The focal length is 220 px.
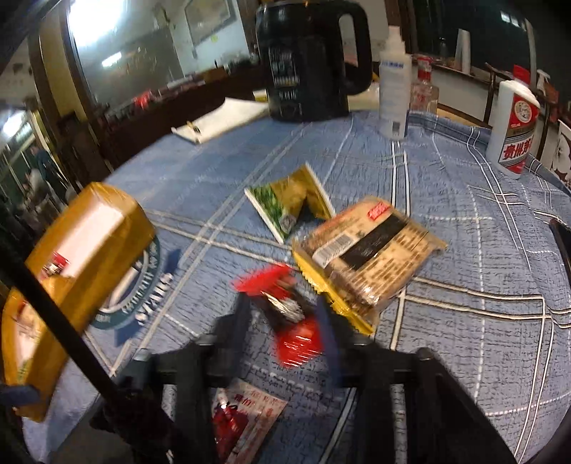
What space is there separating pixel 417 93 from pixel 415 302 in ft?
1.032

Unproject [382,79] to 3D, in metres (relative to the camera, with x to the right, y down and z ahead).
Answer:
(0.130, -0.212, 0.207)

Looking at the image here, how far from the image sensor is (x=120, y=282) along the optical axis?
6.49 inches

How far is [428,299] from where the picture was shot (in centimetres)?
11.6

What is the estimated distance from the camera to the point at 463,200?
14.6 cm

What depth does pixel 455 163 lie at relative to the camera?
0.206m

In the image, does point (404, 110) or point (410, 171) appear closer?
point (410, 171)

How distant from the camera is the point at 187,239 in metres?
0.186

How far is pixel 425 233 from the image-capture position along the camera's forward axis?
0.419ft

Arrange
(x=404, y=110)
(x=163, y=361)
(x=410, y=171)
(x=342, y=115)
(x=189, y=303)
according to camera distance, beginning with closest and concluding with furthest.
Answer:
1. (x=163, y=361)
2. (x=189, y=303)
3. (x=410, y=171)
4. (x=404, y=110)
5. (x=342, y=115)

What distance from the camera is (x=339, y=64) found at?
0.266 metres

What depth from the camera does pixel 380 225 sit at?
5.47 inches

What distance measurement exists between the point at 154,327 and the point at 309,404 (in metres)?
0.118

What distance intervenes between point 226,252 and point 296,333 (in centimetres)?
8.7

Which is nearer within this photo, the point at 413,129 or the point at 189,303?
the point at 189,303

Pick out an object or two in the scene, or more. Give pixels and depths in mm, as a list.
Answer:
- black kettle (309, 61): 252 mm
- white-and-red sachet (246, 421): 83 mm
- white bottle (393, 82): 199 mm
- red snack packet (291, 318): 113 mm
- black label (368, 257): 125 mm

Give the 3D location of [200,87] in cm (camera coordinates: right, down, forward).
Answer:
(-49.5, -92.7, 101.4)
